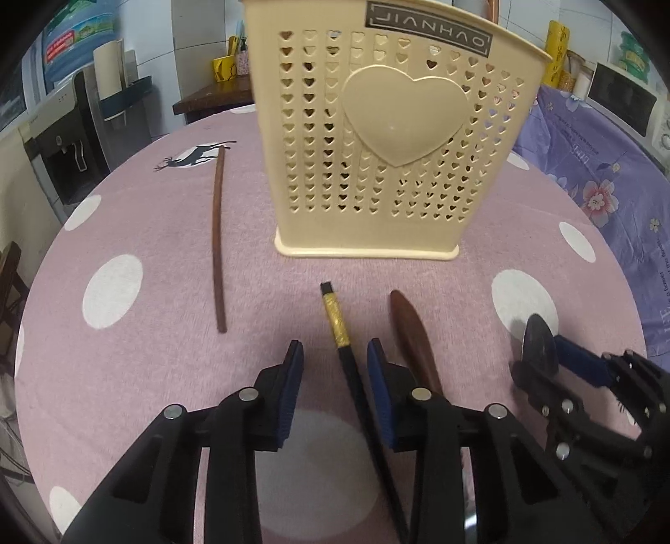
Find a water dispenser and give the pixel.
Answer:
(84, 138)

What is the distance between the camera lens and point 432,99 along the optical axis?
83 millimetres

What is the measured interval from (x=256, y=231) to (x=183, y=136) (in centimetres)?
29.9

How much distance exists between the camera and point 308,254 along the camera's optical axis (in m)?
0.166

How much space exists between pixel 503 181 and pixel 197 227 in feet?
1.164

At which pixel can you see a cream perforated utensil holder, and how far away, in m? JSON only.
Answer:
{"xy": [377, 138], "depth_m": 0.102}

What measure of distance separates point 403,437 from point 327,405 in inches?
2.23

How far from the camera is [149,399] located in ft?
0.341

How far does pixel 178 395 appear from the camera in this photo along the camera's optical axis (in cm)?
10.8

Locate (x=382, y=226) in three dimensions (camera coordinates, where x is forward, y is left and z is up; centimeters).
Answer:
(15.1, -2.8, 3.3)

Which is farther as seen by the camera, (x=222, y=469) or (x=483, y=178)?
(x=483, y=178)

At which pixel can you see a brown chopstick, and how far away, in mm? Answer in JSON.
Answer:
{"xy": [218, 234], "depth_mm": 177}

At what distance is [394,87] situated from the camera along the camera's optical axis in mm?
80

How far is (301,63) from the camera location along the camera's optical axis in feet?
0.236

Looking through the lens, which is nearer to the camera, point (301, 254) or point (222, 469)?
point (222, 469)

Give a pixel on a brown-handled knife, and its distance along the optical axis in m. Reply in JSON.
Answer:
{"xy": [413, 339], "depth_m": 0.125}

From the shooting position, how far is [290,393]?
0.089 meters

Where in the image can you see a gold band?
(341, 335)

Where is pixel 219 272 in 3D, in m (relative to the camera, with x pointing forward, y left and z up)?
(0.157, 0.077, 0.006)

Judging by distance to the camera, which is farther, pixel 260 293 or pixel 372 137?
pixel 260 293

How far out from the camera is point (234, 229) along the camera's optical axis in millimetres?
182

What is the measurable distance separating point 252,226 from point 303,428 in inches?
5.66
